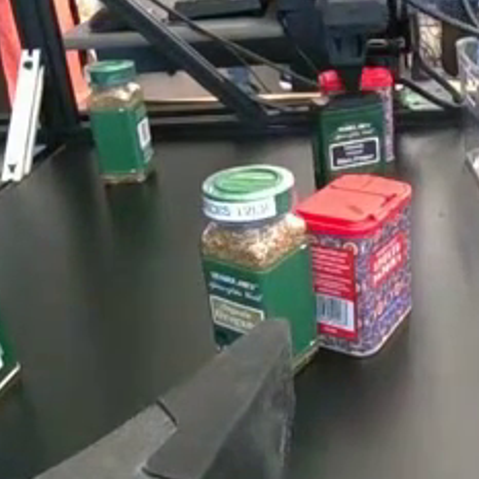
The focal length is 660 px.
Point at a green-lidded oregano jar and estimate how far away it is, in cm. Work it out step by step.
Location: (116, 105)
Edge pixels: (107, 60), (130, 181)
Apparent size = √((130 − 107)² + (181 − 60)²) = 123 px
Real size ≈ 12.2 cm
Depth = focal length × real size ÷ apparent size = 660 × 12.2 ÷ 123 = 65.5 cm
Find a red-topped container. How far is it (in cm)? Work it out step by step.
Location: (354, 212)
Edge pixels: (353, 175), (353, 354)
Apparent size = 354 − 175 = 179 px
Real size ≈ 10.3 cm
Depth = focal length × real size ÷ apparent size = 660 × 10.3 ÷ 179 = 38.0 cm
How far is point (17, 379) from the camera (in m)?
0.382
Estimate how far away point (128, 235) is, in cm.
55.4
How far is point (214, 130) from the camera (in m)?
0.797
